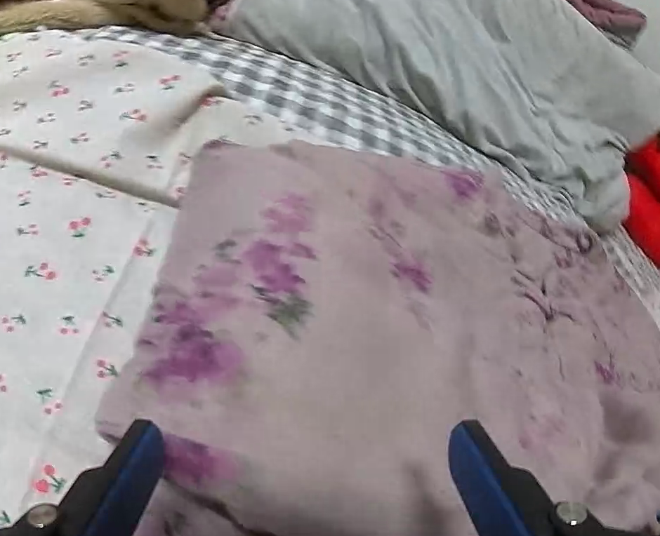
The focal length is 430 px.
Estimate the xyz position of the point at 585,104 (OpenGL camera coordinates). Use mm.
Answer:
(493, 330, -694)

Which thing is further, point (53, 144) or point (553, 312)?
point (553, 312)

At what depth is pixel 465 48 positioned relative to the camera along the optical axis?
0.541m

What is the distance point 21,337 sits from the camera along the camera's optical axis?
15.9 cm

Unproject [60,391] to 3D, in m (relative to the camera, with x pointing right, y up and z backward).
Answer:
(-0.115, -0.050, -0.153)

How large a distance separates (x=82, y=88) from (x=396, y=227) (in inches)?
9.67

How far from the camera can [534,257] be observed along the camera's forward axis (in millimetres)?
380

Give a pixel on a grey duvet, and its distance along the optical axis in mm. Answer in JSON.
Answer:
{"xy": [427, 28], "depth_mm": 516}

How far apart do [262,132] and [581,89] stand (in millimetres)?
695

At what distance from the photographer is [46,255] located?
0.634ft

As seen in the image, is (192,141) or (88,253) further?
(192,141)

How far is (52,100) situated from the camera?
0.819ft

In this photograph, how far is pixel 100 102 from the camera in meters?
0.260

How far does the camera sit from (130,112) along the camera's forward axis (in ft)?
0.858

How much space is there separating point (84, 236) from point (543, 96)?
2.366 ft

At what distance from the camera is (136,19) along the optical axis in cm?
35.1

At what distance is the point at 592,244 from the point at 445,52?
0.312 meters

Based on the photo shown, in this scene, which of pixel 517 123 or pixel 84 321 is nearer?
pixel 84 321

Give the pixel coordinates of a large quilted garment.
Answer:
(392, 309)
